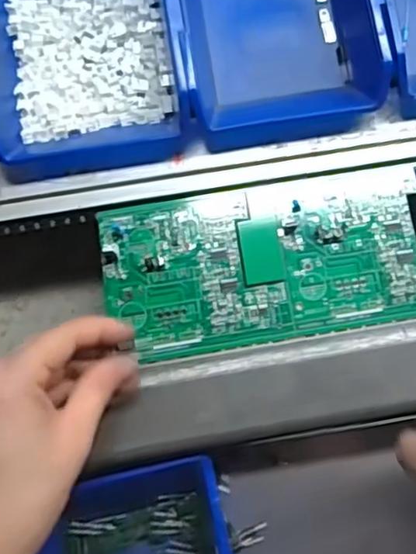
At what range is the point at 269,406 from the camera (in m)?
0.360

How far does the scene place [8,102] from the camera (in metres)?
0.385

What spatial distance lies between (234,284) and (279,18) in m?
0.183

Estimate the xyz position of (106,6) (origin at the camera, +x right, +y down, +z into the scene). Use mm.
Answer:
(-67, -179, 395)

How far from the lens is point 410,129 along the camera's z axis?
1.226 ft

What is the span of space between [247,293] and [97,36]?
7.66 inches

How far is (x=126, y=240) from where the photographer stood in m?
0.393

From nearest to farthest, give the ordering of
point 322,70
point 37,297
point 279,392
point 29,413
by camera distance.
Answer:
point 29,413, point 279,392, point 322,70, point 37,297

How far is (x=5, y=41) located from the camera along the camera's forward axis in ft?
1.271

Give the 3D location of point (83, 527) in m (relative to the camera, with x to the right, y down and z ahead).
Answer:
(-0.073, 0.148, 0.415)

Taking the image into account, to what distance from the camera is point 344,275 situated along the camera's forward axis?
37.9 centimetres

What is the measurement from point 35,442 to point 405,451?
17.2 centimetres

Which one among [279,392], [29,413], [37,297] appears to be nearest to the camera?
[29,413]

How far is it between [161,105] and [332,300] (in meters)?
0.164

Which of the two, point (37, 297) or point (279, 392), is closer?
point (279, 392)

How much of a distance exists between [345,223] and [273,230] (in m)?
0.045

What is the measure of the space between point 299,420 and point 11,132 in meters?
0.241

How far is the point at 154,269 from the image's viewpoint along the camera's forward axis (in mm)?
389

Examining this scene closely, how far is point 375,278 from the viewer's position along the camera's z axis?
1.238 ft

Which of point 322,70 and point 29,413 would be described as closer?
point 29,413

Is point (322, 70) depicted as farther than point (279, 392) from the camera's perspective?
Yes

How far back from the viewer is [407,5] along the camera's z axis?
1.270 ft

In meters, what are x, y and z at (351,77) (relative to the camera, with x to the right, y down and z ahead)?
(0.095, -0.133, 0.391)
